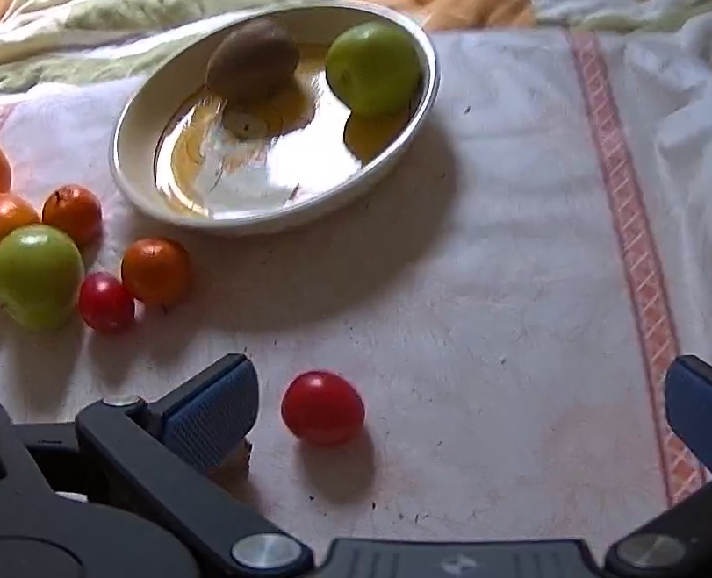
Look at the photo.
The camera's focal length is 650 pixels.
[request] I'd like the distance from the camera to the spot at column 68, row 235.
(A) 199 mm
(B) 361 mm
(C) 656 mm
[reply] (B) 361 mm
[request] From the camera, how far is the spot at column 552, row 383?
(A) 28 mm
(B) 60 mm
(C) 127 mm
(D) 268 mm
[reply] (D) 268 mm
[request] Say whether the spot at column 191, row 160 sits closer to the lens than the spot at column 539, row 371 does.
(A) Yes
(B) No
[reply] (B) No
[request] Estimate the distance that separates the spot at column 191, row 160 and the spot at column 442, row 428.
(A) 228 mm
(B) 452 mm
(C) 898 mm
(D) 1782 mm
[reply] (A) 228 mm
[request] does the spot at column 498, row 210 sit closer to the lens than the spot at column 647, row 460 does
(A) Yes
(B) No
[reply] (B) No
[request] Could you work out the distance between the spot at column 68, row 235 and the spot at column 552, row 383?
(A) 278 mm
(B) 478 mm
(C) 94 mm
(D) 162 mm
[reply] (A) 278 mm
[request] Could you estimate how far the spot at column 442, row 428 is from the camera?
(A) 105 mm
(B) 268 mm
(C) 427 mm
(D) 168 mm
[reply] (B) 268 mm
